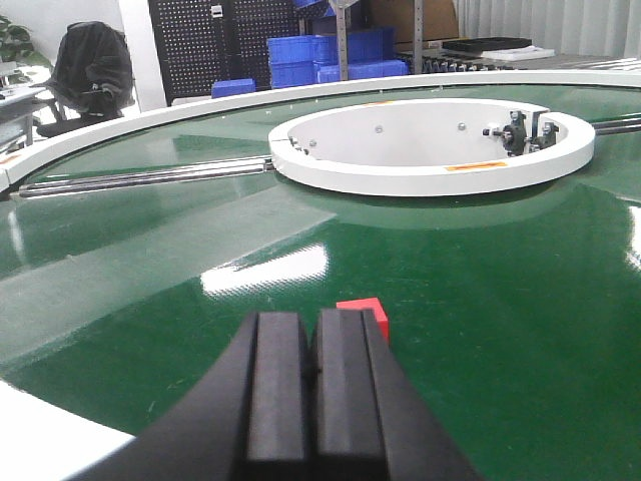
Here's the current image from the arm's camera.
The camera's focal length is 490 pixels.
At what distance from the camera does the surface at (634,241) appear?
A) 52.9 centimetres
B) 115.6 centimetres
A)
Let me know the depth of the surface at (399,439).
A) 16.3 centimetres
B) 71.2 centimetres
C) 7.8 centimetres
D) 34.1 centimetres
C)
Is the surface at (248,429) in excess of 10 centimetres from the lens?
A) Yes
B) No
B)
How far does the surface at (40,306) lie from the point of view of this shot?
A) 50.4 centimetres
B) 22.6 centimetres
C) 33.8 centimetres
A)
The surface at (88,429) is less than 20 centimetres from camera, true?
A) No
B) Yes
A)
